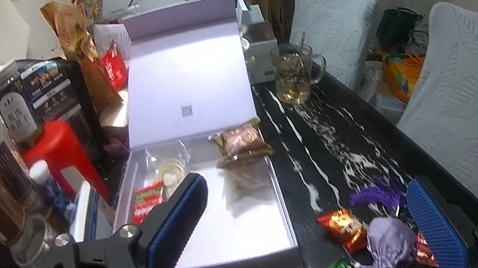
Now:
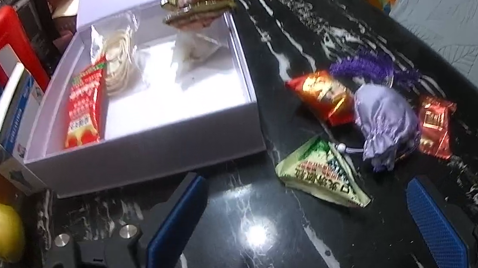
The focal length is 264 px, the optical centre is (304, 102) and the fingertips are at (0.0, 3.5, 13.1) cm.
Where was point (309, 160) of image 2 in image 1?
out of view
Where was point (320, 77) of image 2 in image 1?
[342, 216]
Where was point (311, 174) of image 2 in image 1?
out of view
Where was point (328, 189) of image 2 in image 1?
out of view
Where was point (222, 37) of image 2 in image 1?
[264, 175]
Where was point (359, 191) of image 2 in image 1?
out of view
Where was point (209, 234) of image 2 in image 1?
out of view
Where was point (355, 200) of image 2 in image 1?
out of view
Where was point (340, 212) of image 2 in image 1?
out of view
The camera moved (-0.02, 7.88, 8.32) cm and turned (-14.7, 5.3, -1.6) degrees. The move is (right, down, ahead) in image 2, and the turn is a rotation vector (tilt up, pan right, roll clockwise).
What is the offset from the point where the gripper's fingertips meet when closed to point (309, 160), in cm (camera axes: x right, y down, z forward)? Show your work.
In image 1: out of view, so can't triangulate
Depth by eye ≈ 18.8 cm
Right of the camera = (x - centre x) · depth / focal length = (309 - 304) · 18.8 / 264 = 0.4 cm
Down from the camera = (y - centre y) · depth / focal length = (160 - 102) · 18.8 / 264 = 4.1 cm
Offset = (right, down, depth) - fingertips = (0.4, 4.1, 18.8) - (0.0, 3.5, 13.1) = (0.4, 0.6, 5.7) cm
Would closing now pinch that exact spot? no
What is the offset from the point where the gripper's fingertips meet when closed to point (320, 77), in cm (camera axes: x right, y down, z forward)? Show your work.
In image 1: (342, 216)
Lens distortion: too large to triangulate
Depth by eye ≈ 23.4 cm
Right of the camera = (x - centre x) · depth / focal length = (320 - 304) · 23.4 / 264 = 1.4 cm
Down from the camera = (y - centre y) · depth / focal length = (77 - 102) · 23.4 / 264 = -2.2 cm
Offset = (right, down, depth) - fingertips = (1.4, -2.2, 23.4) - (0.0, 3.5, 13.1) = (1.4, -5.7, 10.3) cm
Would closing now pinch that exact spot? no
